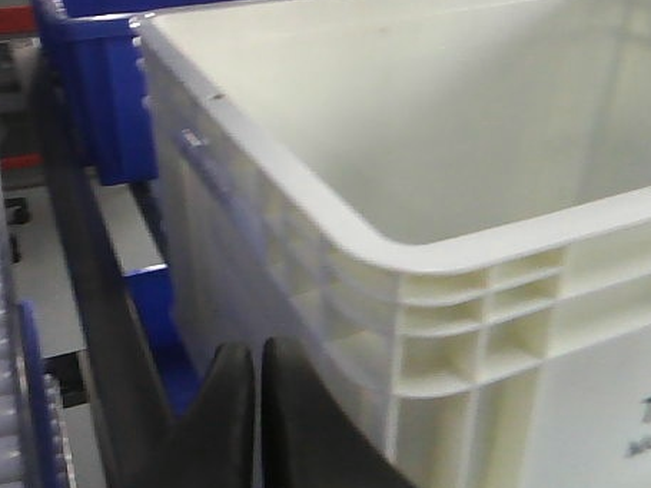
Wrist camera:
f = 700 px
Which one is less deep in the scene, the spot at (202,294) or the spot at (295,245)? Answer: Looks like the spot at (295,245).
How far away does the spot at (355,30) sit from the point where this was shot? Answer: About 17.9 inches from the camera.
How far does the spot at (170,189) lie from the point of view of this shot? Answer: It's 15.6 inches away.
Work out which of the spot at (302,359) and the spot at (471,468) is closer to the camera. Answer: That would be the spot at (302,359).
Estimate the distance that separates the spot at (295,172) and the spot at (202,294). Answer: About 7.3 inches, straight-line.
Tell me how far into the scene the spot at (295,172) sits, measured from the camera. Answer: The camera is 9.4 inches from the spot at (295,172).
